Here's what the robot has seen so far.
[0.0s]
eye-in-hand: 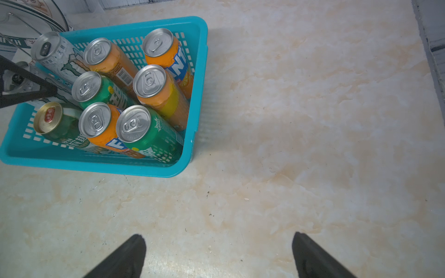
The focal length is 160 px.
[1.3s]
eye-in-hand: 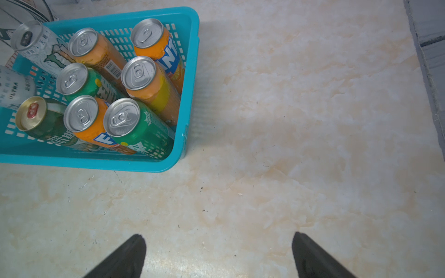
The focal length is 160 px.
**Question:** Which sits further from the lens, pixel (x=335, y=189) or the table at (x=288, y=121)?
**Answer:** table at (x=288, y=121)

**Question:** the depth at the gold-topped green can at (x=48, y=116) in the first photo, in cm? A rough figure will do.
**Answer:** 25

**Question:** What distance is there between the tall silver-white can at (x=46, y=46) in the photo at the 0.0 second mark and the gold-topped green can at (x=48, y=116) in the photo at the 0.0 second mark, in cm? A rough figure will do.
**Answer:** 11

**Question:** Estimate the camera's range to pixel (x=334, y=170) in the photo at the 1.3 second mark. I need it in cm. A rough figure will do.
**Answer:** 26

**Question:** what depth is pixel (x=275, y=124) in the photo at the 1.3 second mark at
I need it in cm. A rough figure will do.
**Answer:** 29

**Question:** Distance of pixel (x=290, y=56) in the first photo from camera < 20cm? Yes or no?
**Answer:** No.

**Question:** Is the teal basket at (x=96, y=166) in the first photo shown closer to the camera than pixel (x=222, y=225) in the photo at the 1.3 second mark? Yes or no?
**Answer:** Yes.

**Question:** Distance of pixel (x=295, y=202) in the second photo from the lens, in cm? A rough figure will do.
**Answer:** 26

